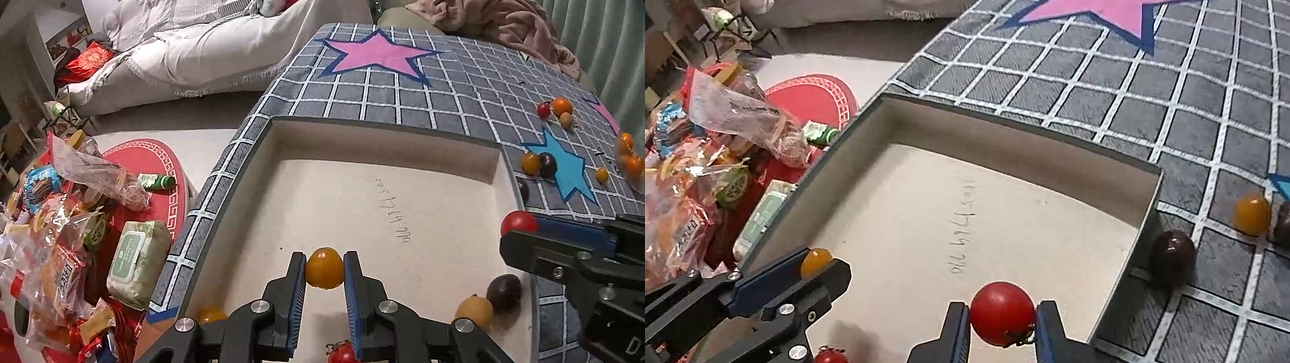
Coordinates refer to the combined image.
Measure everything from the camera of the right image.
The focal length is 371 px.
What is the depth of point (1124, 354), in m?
0.161
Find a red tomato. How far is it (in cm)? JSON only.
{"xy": [1001, 313], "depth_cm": 11.3}
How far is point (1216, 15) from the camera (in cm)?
27.7
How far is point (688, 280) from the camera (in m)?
0.131
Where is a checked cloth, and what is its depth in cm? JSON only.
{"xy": [1220, 99], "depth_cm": 22.4}
